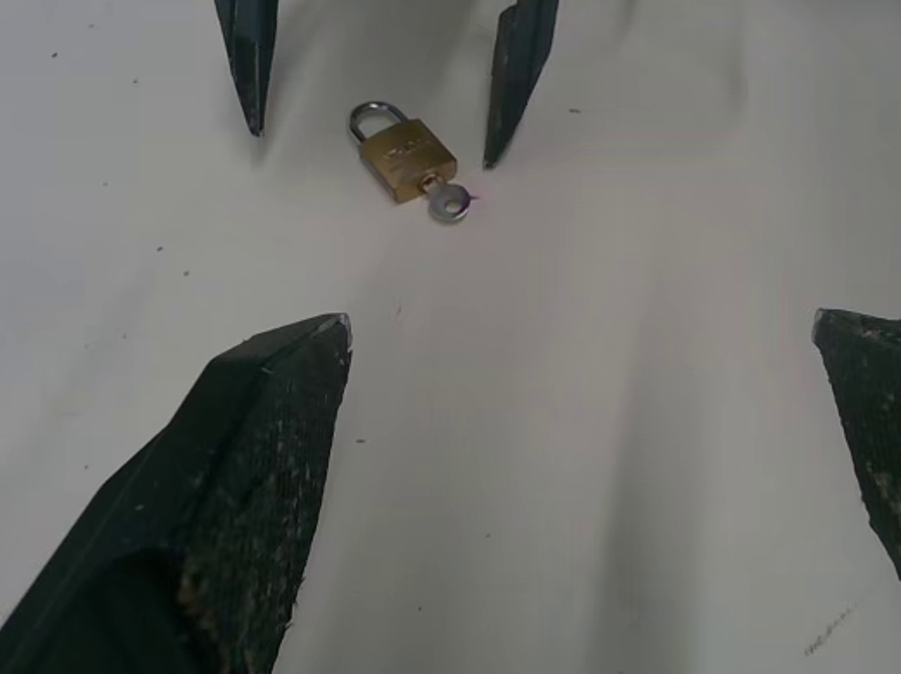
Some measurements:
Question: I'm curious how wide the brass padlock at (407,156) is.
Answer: Approximately 2.2 centimetres

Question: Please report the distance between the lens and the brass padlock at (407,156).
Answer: Approximately 20.5 centimetres

